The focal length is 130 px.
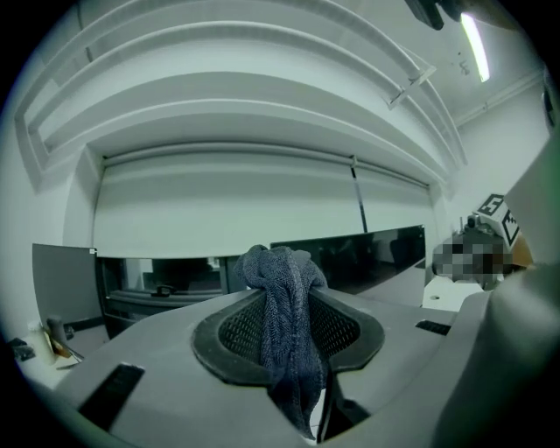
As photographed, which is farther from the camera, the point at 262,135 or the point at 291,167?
the point at 291,167

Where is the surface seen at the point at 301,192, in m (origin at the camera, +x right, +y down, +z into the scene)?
(0.112, -0.176, 0.745)

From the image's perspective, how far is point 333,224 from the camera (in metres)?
0.767

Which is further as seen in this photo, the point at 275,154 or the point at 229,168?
the point at 275,154

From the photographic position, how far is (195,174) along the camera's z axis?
596 mm

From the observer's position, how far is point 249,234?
62.4cm

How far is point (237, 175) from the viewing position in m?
0.659

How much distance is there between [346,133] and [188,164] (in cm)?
92.8

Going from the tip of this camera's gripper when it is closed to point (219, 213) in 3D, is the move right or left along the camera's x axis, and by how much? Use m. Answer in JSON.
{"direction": "left", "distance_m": 0.311}

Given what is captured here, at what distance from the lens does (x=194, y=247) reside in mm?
541

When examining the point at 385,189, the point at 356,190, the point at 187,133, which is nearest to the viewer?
the point at 187,133

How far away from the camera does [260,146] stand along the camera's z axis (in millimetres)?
687

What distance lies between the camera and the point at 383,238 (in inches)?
11.48

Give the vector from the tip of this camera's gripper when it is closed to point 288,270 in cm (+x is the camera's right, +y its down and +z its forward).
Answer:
(-0.3, -1.6, -1.0)

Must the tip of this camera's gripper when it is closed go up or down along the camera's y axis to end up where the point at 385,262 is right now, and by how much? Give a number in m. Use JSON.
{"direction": "down", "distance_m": 0.049}

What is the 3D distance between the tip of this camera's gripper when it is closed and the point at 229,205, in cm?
59.4

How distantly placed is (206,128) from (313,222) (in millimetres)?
764

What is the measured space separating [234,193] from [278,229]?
291 millimetres

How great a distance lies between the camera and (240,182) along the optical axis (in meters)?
0.656

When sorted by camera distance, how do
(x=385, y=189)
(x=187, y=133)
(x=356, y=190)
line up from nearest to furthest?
(x=187, y=133)
(x=356, y=190)
(x=385, y=189)

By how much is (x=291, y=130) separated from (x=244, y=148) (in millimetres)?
281

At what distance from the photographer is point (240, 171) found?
2.190 ft

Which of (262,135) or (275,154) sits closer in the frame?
(262,135)

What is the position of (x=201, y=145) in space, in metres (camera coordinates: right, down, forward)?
(-0.438, -0.425, 0.595)

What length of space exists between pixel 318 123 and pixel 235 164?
1.649 feet

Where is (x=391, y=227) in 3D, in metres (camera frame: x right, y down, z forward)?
(0.925, 0.038, 0.930)

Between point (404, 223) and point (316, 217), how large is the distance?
1.023 m
